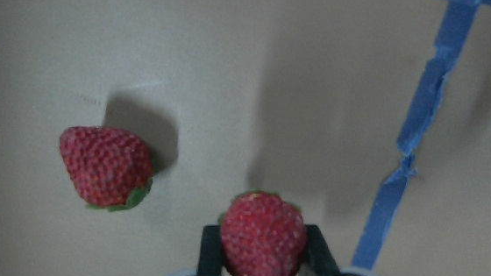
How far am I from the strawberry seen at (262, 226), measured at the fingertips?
Close to 3 cm.
